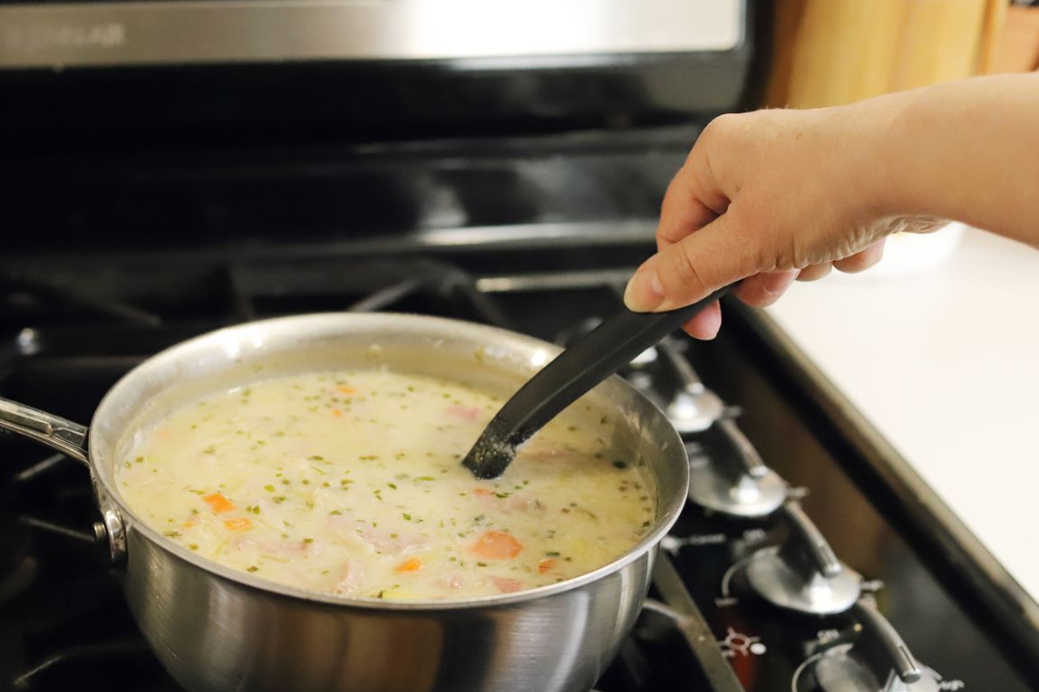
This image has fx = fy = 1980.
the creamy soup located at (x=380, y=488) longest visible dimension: 7.6 inches.
